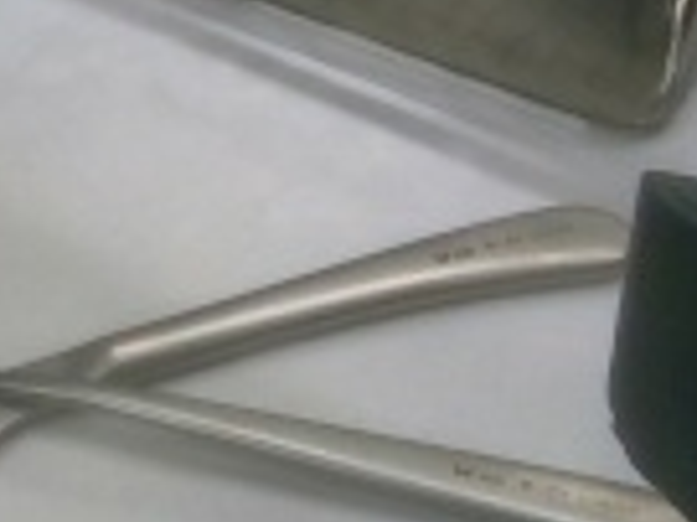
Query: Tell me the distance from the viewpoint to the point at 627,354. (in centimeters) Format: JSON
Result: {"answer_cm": 10.5}
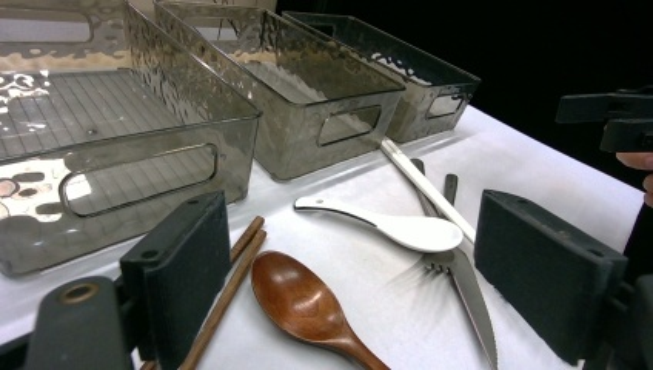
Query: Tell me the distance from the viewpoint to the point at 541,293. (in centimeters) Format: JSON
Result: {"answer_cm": 7.5}
